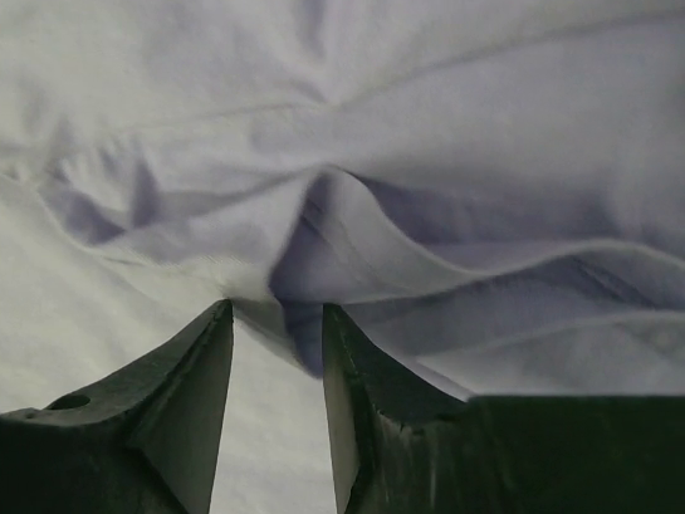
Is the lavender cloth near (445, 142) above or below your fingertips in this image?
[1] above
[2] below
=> 1
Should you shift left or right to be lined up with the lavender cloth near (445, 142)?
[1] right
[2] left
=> 1
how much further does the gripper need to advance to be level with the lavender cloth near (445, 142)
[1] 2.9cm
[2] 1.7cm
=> 1
